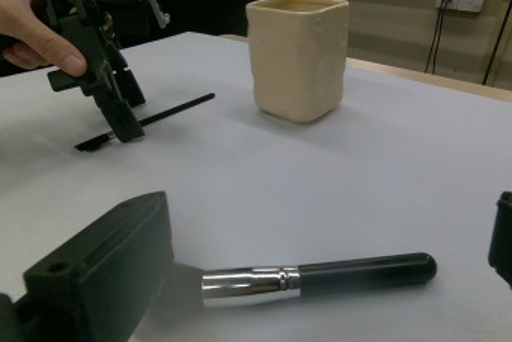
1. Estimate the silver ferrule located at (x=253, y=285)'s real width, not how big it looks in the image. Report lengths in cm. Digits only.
1.8
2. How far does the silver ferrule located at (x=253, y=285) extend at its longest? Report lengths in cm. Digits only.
5.1
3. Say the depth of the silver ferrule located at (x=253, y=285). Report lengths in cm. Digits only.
17.3
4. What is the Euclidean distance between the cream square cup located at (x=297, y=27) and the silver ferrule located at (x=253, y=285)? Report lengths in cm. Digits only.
21.6
